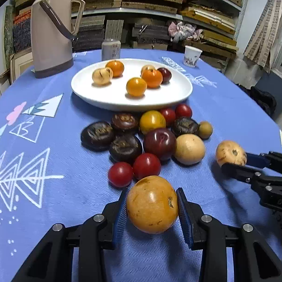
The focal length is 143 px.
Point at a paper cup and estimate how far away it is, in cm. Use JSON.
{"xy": [192, 57], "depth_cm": 45.6}
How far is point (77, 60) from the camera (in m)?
0.414
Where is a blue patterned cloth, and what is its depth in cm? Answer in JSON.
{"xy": [37, 206], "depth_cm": 11.6}
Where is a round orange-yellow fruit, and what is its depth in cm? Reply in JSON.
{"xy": [152, 206], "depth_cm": 8.9}
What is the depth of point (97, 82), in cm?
25.4
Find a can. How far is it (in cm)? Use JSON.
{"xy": [111, 49], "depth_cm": 35.2}
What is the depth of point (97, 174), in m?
0.159
